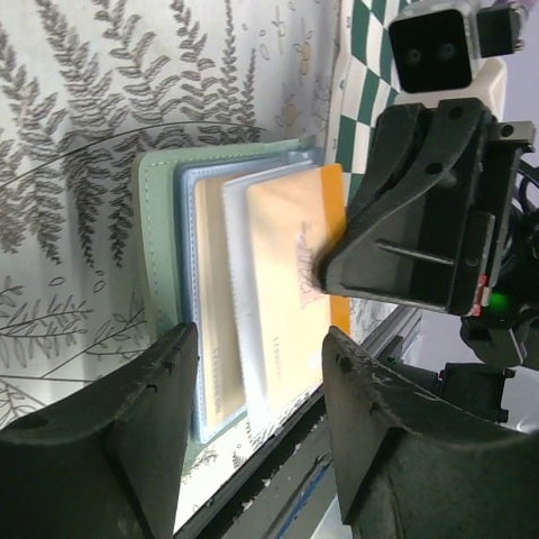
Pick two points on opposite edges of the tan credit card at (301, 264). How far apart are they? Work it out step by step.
Real size ≈ 8.7 cm
Endpoints: (292, 175), (314, 386)
Size in the image = √((314 − 292)² + (386 − 175)²) = 212 px
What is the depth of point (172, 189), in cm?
14.2
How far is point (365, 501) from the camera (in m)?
0.074
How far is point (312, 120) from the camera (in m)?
0.282
